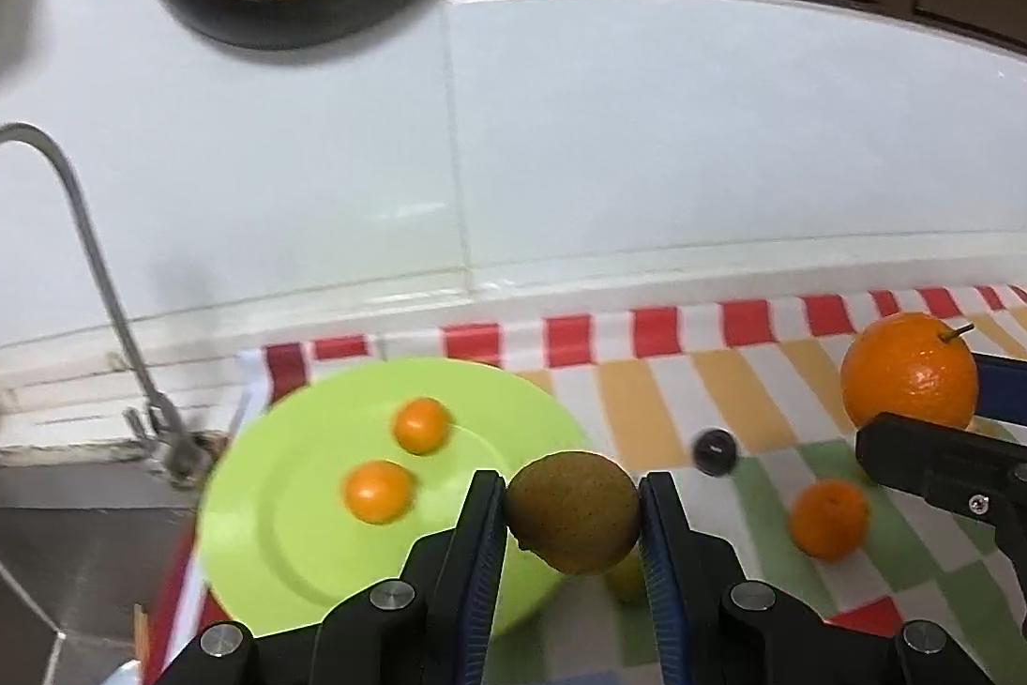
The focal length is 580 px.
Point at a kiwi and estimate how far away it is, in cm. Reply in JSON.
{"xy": [569, 507], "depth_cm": 10.9}
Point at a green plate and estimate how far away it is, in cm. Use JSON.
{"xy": [283, 554], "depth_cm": 26.1}
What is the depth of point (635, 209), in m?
0.403
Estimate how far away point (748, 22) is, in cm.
33.8
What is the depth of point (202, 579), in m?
0.248
